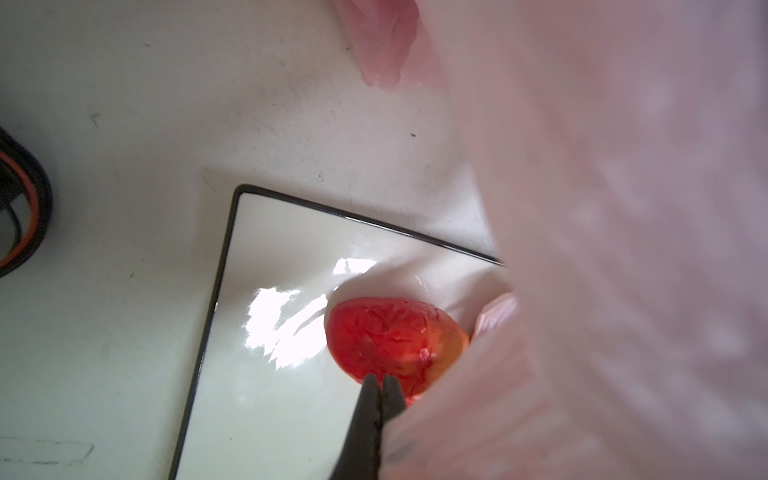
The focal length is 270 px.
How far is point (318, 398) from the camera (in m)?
0.161
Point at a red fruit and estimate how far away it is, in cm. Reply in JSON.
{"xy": [395, 340], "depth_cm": 12.9}
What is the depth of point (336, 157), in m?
0.154
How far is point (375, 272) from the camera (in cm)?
15.7
